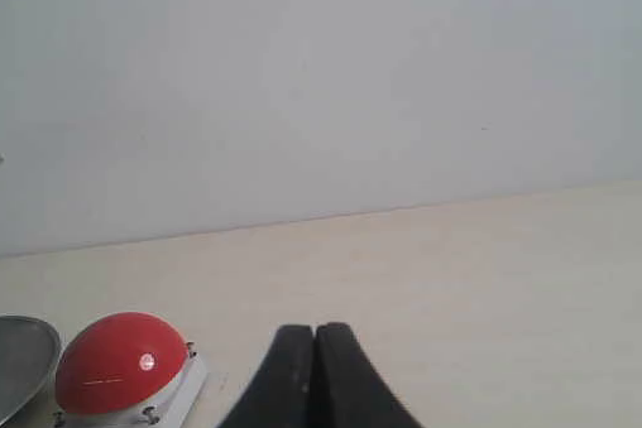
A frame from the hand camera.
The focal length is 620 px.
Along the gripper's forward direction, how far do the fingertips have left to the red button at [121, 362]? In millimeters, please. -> 248
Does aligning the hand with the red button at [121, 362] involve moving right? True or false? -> False
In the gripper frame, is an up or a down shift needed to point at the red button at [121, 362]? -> down
